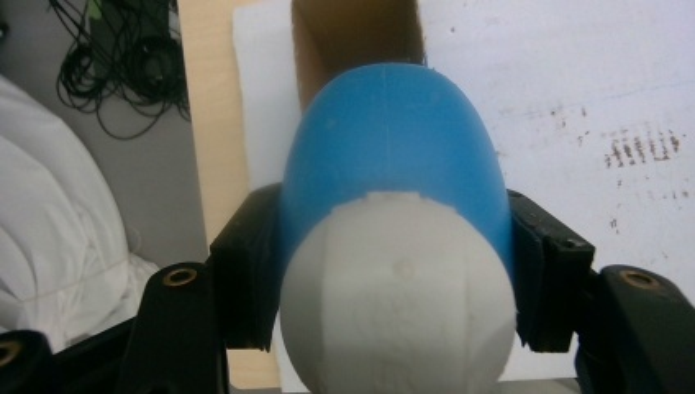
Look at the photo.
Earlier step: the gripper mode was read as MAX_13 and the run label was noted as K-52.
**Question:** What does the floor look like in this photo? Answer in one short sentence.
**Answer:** The floor is plain grey.

**Question:** Which is the more distant of the spot at 238,161 and the spot at 90,18?
**Answer:** the spot at 90,18

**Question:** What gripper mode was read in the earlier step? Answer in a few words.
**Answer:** MAX_13

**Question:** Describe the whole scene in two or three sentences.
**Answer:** A black two-fingered gripper is holding a blue object with a rounded white end. Below it are a white surface with brown marks and a rectangular opening with brown cardboard-like insides, next to a light wood edge. On the left there is white fabric and a tangle of black cables on a grey floor.

**Question:** The point @ 356,32 or the spot at 133,270: which one is nearer the camera?
**Answer:** the point @ 356,32

**Question:** Does the spot at 171,123 lie farther from the camera than the spot at 192,43? Answer yes or no.
**Answer:** yes

**Question:** What is the distance between the camera and the spot at 643,114 (inches)? Round it.
**Answer:** 15 inches

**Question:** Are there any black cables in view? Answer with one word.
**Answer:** Yes

